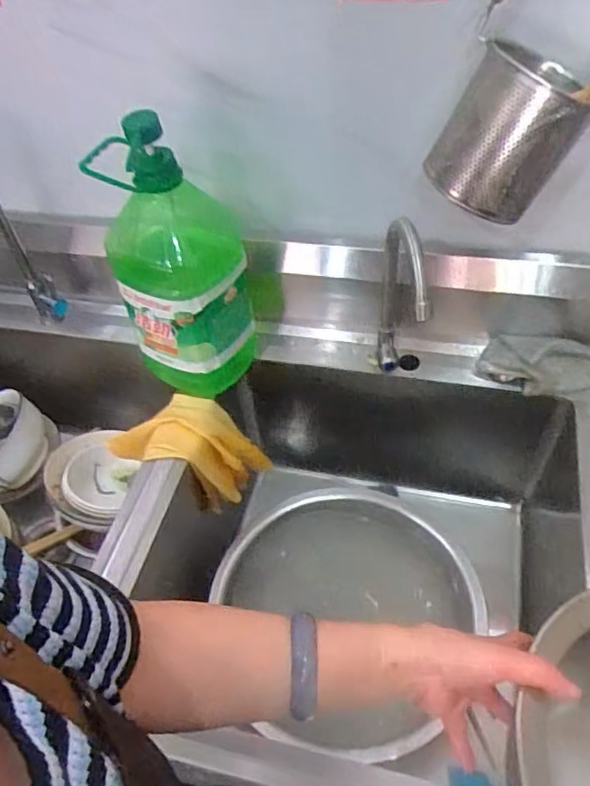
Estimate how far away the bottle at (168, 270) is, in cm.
78.5
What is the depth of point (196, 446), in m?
0.846
